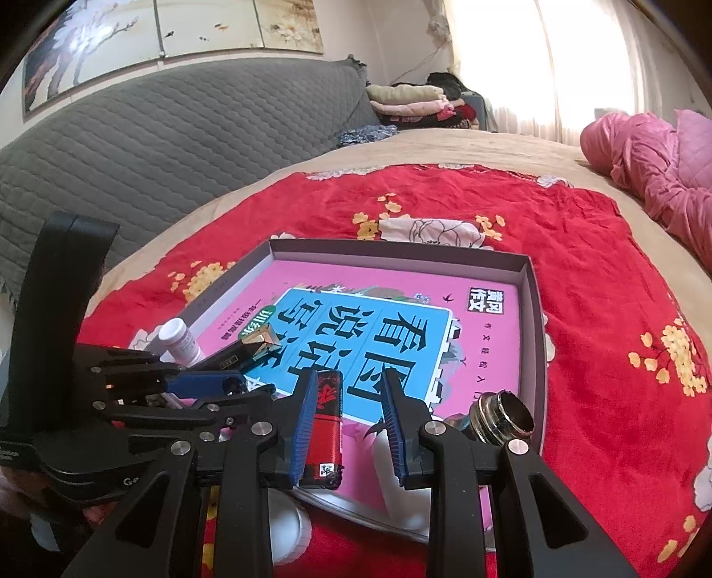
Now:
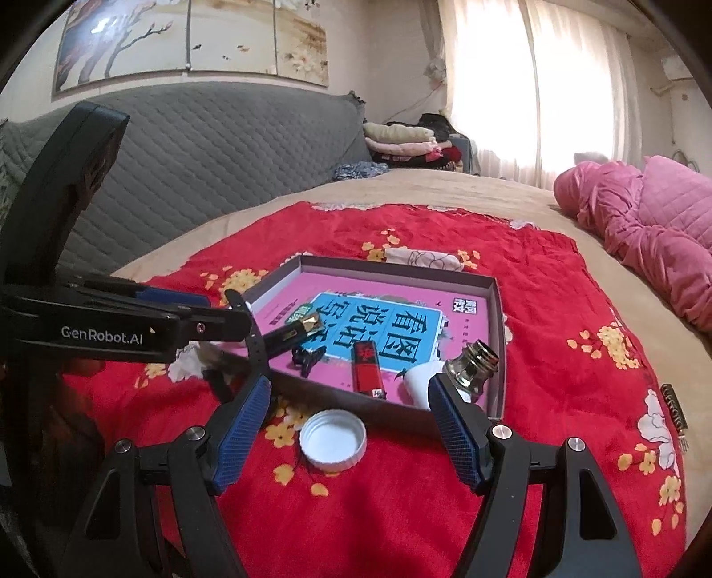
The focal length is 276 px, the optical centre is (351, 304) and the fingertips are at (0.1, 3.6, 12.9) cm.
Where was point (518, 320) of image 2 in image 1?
[563, 322]
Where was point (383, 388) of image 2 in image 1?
[338, 461]
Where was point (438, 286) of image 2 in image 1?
[449, 269]
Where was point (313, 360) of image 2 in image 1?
[254, 403]
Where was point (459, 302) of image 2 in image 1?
[478, 294]
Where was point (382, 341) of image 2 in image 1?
[356, 367]
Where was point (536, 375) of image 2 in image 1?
[586, 419]
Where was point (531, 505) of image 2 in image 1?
out of view
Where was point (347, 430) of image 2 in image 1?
[283, 524]
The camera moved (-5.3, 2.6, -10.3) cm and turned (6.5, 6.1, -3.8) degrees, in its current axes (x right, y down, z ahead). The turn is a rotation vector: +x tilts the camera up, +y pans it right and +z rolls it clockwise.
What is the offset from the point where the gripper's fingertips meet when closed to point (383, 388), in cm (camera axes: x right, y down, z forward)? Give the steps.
In image 1: (338, 461)
Lens distortion: too large to triangulate
Depth ≈ 21.9 cm
Right of the camera ≈ 2.7 cm
Down from the camera ≈ 6.9 cm
From the fingertips = (right, down, depth) - fingertips = (2.7, 6.9, 21.9) - (0.1, 3.6, 12.9) = (2.6, 3.3, 9.0) cm
Would the fingertips close on that exact spot? no
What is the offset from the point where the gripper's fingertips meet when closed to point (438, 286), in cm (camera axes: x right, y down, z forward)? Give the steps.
In image 1: (449, 269)
Lens distortion: small
Corrected for the turn = (449, 269) rotated by (-6.5, -6.1, 3.8) degrees = (417, 306)
Shift in x = 417 - 438 = -21 px
Pixels from centre = 417 - 351 = 66 px
Depth = (focal length × move right - pixels from centre × move ahead) / shift = (276 × (-5.3) - 66 × (-10.3)) / (-21) = (-1462.8 - (-679.8)) / (-21) = -783 / (-21) = 37.3 cm
Right of the camera ≈ 12.3 cm
Down from the camera ≈ -2.6 cm
From the fingertips = (right, down, depth) - fingertips = (12.3, -2.6, 37.3) - (0.1, 3.6, 12.9) = (12.2, -6.2, 24.4) cm
Would the fingertips close on that exact spot? no
